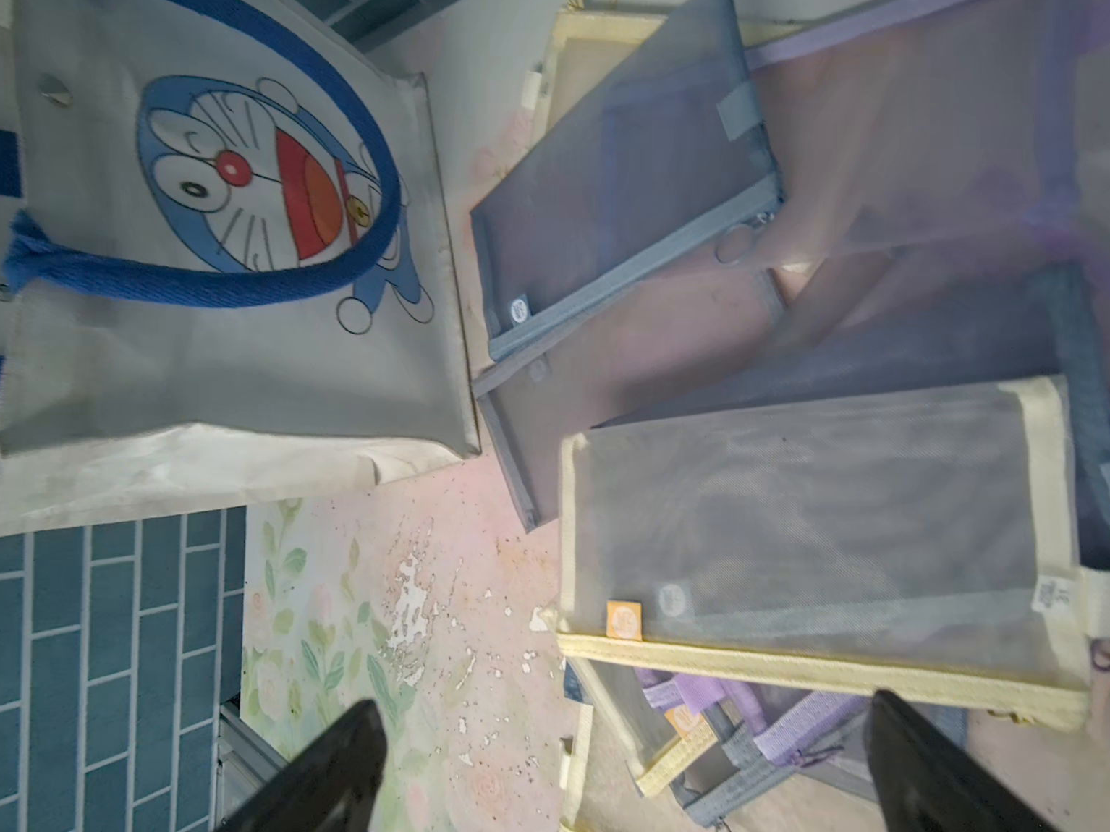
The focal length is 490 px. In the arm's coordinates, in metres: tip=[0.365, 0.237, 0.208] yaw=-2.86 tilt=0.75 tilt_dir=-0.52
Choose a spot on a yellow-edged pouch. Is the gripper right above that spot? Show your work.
Yellow-edged pouch: at (812, 527)
Where the gripper would land: (789, 574)
Offset right in the image ≈ 0.010 m
Offset up in the image ≈ 0.020 m
Image right, in the arm's axes = (cos(yaw), sin(yaw)) = (cos(-2.86), sin(-2.86)) = (-0.961, -0.278)
Image up, in the arm's axes = (-sin(yaw), cos(yaw)) = (0.278, -0.961)
Move = offset right · image right + offset up · image up = 0.010 · (-0.961, -0.278) + 0.020 · (0.278, -0.961) = (-0.004, -0.022) m
New position = tip + move = (0.365, 0.237) + (-0.004, -0.022) = (0.361, 0.215) m
Length of the move = √((-0.004)² + (-0.022)²) = 0.022 m
Lined up (within 0.02 m)? 0.022 ≥ 0.02, so no
